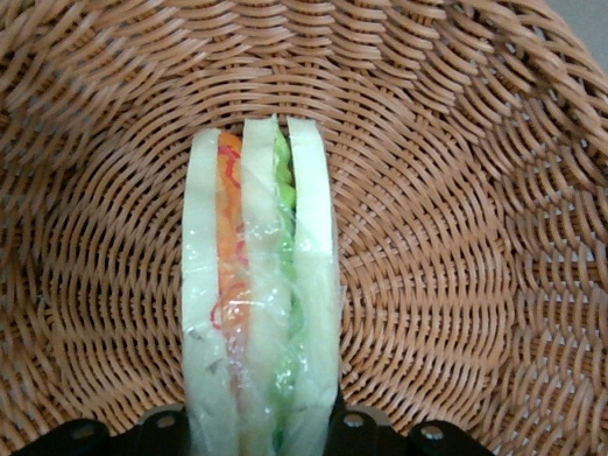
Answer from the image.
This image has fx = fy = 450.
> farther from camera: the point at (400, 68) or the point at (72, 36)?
The point at (400, 68).
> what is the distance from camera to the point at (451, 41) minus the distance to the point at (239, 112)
Approximately -3.0 cm.
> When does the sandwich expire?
The photo doesn't show an expiry date, so I can't tell.
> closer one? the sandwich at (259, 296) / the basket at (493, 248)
The sandwich.
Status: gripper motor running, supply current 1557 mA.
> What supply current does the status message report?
1557 mA
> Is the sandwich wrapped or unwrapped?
Wrapped in clear film
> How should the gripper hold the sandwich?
Gently, without squashing it
